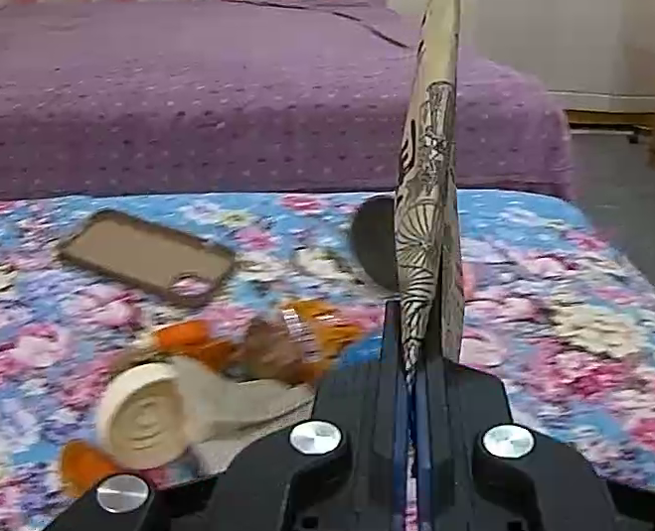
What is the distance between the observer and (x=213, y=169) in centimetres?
109.6

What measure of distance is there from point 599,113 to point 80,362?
114.20 inches

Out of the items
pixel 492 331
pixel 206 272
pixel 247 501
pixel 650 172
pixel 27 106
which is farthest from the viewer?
pixel 650 172

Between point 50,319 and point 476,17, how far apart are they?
2.43m

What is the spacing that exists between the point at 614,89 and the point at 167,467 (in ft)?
9.72

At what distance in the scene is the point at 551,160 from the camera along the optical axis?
1.19m

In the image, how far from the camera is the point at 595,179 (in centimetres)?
215.7

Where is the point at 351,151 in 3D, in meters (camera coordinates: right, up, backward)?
(0.043, 0.212, -1.130)

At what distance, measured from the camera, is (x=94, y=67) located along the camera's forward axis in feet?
3.92

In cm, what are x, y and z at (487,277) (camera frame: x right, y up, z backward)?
(13.0, -1.1, -49.2)

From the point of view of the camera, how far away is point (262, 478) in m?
0.07

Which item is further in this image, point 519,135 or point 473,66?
point 473,66

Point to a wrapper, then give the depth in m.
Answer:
[435, 144], 0.117 m

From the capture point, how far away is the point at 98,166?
3.453 feet

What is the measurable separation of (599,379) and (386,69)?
100.9cm

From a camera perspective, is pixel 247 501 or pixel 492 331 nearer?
pixel 247 501

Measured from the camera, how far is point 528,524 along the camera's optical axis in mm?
70

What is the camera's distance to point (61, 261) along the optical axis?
1.559 feet
